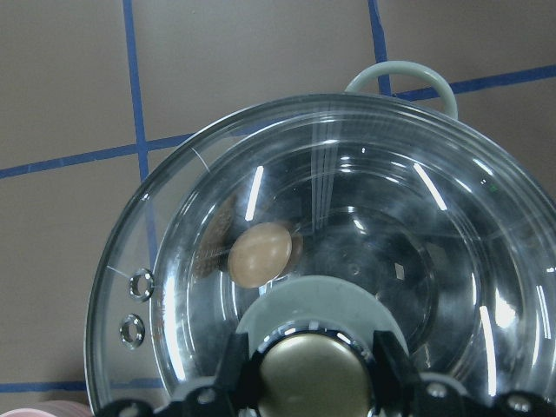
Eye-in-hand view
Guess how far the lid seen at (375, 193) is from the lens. roughly 26.7 cm
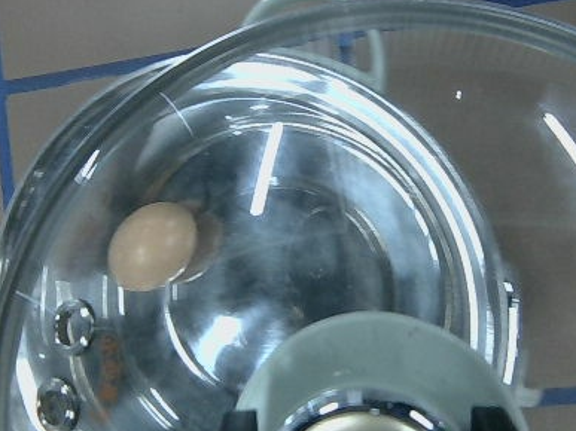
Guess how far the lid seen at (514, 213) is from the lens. roughly 40.8 cm
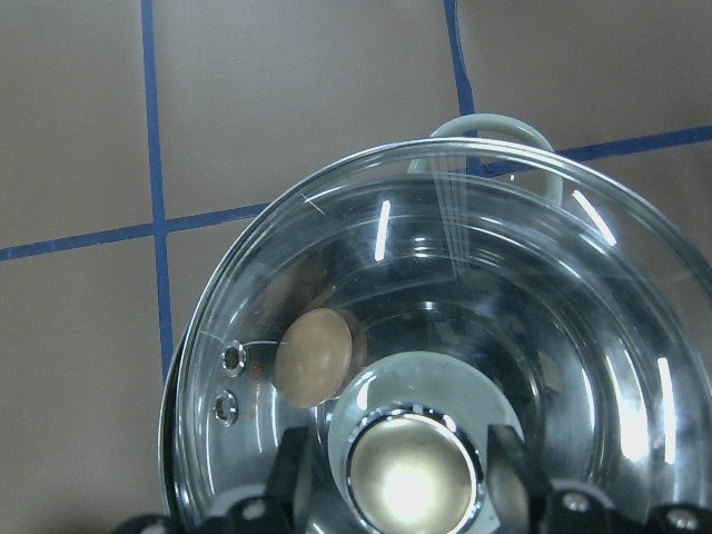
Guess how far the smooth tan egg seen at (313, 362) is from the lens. roughly 28.4 cm
